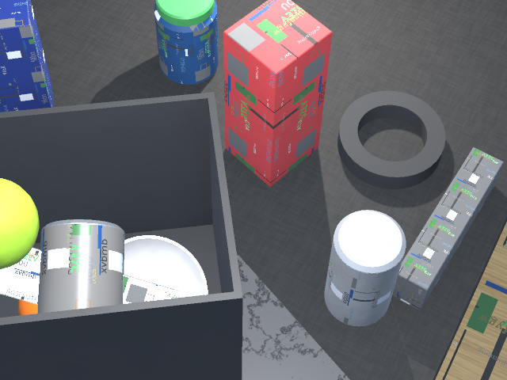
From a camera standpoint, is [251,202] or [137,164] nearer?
[137,164]

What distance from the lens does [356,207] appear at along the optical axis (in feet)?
3.510

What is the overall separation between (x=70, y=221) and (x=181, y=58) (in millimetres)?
307

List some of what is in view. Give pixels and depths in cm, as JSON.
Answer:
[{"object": "box", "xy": [446, 228], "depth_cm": 100.4}]

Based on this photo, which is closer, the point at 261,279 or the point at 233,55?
the point at 233,55

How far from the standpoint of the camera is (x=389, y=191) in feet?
3.549

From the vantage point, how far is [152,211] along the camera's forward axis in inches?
39.94

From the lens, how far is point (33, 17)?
1.036 m

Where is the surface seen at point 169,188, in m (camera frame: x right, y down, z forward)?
(-0.083, -0.002, 0.981)

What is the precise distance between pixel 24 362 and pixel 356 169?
0.431 m

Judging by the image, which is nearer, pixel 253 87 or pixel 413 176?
pixel 253 87

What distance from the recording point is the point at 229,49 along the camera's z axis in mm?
958

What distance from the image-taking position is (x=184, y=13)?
106.0 cm

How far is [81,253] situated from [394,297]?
0.333m

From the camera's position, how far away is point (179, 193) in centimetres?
99.2

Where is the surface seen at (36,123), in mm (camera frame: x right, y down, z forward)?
(-187, -58, 866)

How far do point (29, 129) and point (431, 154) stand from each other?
1.437 feet

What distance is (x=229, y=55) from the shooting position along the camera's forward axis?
0.966 meters
